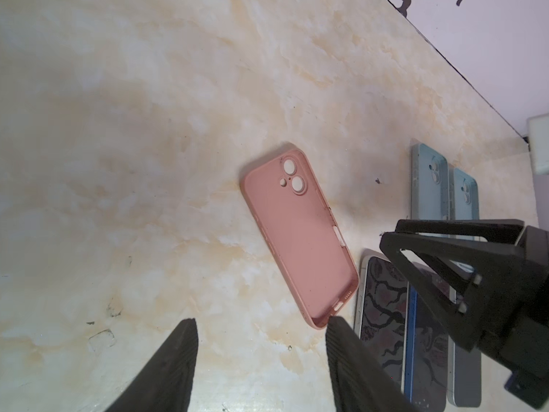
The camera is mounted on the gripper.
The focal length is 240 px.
What's the camera's distance to the surface at (372,360) in m? Use a full sentence.
Answer: The surface at (372,360) sits 0.075 m from the camera.
The surface at (287,213) — depth in m? Use a full sentence.
Answer: Looking through the camera, the surface at (287,213) is about 0.234 m away.
distance the surface at (287,213) and the surface at (337,153)
[m] Use a full sentence.
Answer: Taking depth into account, the surface at (287,213) and the surface at (337,153) are 0.099 m apart.
I'm wondering how far the surface at (334,15) is from the surface at (502,198). [m] Use a full sentence.
Answer: As the crow flies, the surface at (502,198) to the surface at (334,15) is 0.485 m.
The surface at (408,198) vs the surface at (337,153): is the first one farther from the camera?
Answer: Yes
